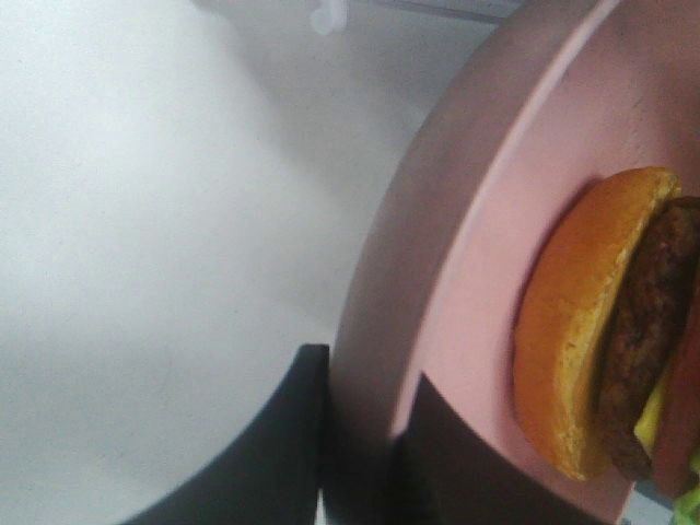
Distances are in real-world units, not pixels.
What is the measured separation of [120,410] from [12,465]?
0.04 m

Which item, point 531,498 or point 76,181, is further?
point 76,181

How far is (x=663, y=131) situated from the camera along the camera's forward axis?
15.8 cm

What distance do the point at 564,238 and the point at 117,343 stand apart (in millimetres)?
177

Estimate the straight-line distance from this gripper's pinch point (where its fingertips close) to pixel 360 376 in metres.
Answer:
0.04

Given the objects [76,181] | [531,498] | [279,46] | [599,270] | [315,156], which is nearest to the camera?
[531,498]

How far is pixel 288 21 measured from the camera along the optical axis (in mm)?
241

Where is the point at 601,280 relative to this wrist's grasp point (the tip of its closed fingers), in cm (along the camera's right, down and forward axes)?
(6.5, -2.1, 2.3)

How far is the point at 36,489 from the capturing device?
8.61 inches

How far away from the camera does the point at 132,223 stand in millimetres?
218

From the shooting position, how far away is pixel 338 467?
0.09 metres

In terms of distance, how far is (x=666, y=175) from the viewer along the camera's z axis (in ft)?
0.49

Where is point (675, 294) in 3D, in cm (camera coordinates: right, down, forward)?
(8.0, 1.3, 13.6)

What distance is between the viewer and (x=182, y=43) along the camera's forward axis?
215 millimetres

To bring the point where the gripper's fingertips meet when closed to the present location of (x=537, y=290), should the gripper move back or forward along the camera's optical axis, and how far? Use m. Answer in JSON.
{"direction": "forward", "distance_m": 0.034}

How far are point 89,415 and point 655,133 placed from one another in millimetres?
229

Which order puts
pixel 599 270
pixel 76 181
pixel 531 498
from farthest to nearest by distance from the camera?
pixel 76 181
pixel 599 270
pixel 531 498

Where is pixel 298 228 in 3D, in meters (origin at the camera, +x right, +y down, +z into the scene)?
(-0.026, -0.006, 0.268)

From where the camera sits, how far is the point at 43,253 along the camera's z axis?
20.1cm

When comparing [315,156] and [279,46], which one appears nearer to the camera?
[279,46]

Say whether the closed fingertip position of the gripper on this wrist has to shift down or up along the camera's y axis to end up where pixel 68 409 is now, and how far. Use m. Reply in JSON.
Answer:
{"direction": "down", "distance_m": 0.036}

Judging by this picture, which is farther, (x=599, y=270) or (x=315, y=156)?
(x=315, y=156)

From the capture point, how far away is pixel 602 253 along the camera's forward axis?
0.480 ft

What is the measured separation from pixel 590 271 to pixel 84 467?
0.692ft

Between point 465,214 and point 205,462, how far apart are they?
0.775 feet

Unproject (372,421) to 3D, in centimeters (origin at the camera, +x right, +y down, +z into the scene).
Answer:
(0.3, 2.7, 8.1)

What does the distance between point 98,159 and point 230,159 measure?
53mm
